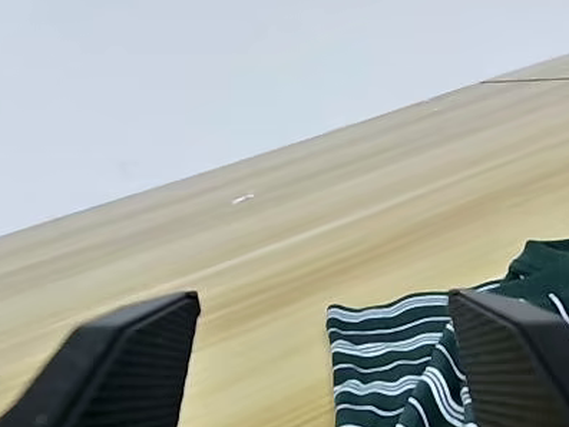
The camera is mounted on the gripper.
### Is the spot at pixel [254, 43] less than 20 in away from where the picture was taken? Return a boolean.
false

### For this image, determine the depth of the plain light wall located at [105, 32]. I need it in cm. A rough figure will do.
The plain light wall located at [105, 32] sits about 56 cm away.

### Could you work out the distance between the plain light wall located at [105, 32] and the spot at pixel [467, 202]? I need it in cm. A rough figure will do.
I'd say 46 cm.

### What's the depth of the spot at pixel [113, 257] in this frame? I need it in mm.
That's 469 mm.

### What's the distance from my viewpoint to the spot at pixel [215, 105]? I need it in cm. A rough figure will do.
Estimated at 63 cm.

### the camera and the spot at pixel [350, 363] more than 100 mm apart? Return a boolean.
true

